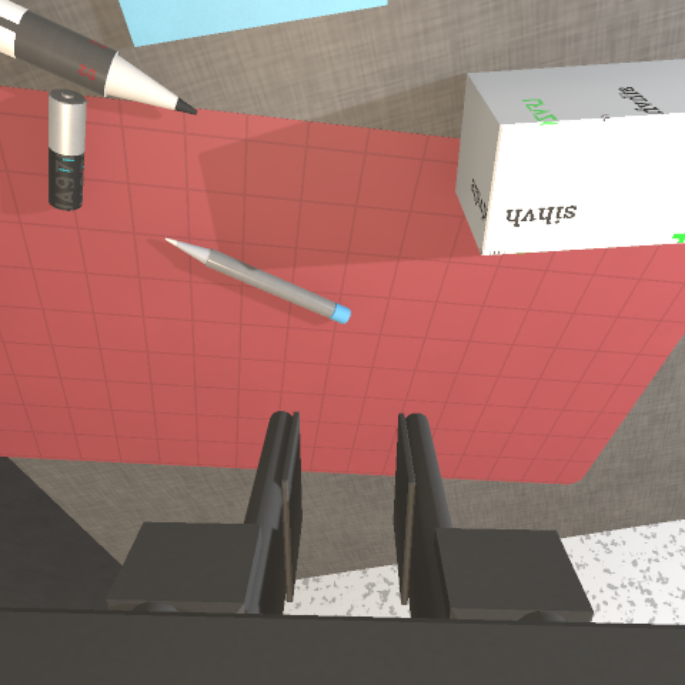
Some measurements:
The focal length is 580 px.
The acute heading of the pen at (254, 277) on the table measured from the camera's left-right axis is 31 degrees.
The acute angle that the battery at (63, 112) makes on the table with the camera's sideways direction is 71 degrees.
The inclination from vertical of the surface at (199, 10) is 90 degrees.
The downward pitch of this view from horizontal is 48 degrees.
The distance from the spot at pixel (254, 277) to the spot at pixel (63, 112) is 0.111 m.
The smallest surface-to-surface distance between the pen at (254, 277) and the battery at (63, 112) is 0.040 m.
